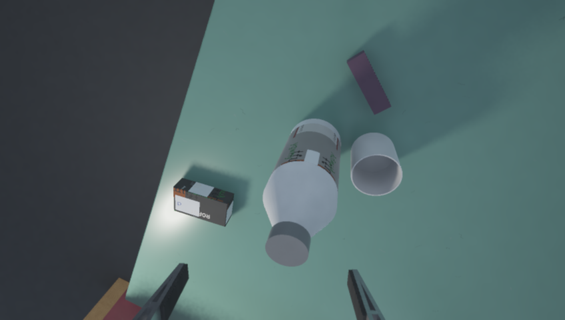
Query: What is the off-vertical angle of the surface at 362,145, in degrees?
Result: 0
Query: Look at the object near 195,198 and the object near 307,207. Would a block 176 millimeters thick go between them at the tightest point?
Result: no
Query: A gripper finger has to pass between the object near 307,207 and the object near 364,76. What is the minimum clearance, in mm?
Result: 45
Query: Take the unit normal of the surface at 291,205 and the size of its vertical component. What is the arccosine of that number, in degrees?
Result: 61
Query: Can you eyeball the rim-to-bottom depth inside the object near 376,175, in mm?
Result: 46
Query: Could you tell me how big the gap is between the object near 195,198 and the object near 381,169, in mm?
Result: 176
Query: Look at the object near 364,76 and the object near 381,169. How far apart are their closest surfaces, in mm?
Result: 26
